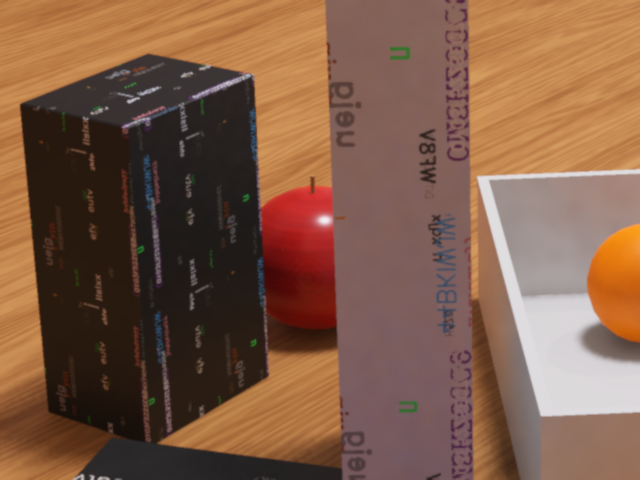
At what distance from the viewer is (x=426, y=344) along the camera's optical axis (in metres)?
0.844

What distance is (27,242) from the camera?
1343mm

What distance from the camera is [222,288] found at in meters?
1.101

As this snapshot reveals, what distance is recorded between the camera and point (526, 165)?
1439 millimetres

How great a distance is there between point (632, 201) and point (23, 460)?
1.237ft

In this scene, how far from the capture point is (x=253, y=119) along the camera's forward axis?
1093mm

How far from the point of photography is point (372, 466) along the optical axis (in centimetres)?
86.6

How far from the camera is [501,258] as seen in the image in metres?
1.097

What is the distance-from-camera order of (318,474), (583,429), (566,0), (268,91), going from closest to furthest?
(583,429), (318,474), (268,91), (566,0)

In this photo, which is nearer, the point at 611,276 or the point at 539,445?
the point at 539,445

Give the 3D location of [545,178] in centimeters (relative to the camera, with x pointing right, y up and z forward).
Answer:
(12.7, 3.5, 120.4)

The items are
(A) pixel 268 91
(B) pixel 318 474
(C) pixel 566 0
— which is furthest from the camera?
(C) pixel 566 0

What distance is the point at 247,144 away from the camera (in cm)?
109.3

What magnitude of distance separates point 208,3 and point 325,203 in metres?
0.695

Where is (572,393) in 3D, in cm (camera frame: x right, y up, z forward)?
(13.1, -8.0, 111.2)

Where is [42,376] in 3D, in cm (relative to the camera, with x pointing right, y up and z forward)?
(-15.0, -7.4, 116.1)

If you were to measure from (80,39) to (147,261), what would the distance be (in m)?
0.736

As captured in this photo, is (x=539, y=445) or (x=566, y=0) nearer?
(x=539, y=445)

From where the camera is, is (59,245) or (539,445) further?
(59,245)

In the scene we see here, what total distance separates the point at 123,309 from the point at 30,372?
0.424ft

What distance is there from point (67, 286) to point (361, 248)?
0.287 metres

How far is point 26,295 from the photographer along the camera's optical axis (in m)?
1.265

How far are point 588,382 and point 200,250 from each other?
0.217 metres
